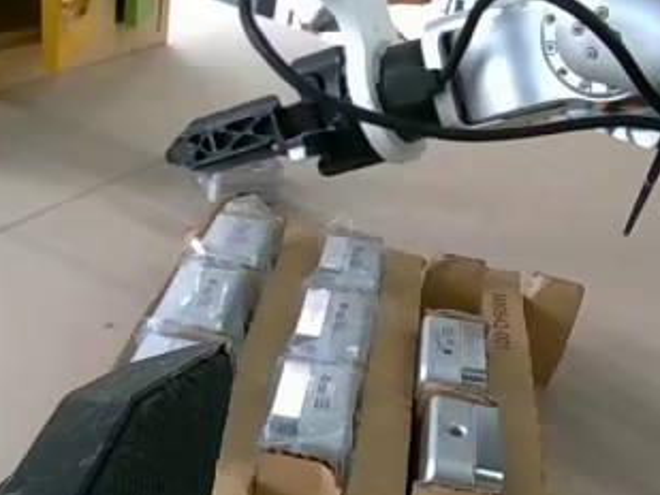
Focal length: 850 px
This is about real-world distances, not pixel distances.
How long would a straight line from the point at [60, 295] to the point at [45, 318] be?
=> about 0.017 m
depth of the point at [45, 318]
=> about 0.339 m
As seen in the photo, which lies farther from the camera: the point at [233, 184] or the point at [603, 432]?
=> the point at [233, 184]
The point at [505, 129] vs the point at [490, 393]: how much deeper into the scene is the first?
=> about 0.081 m
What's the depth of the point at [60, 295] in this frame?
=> about 0.354 m
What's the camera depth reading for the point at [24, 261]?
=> about 0.372 m
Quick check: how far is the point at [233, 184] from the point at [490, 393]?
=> about 0.225 m
